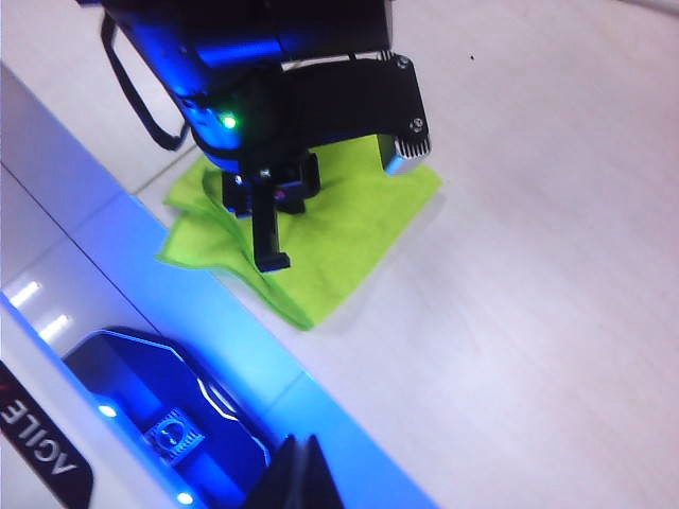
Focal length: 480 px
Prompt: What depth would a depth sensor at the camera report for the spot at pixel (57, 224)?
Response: 1092 mm, roughly.

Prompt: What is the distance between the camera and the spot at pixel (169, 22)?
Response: Its depth is about 178 mm.

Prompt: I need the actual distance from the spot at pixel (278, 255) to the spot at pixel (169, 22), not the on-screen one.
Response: 117 mm or so.

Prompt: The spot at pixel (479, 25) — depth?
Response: 438 mm, roughly.

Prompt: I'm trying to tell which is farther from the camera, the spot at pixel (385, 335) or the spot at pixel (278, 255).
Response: The spot at pixel (385, 335) sits farther back.

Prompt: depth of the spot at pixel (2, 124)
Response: It's 1154 mm away.

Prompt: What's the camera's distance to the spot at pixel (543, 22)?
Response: Roughly 444 mm.

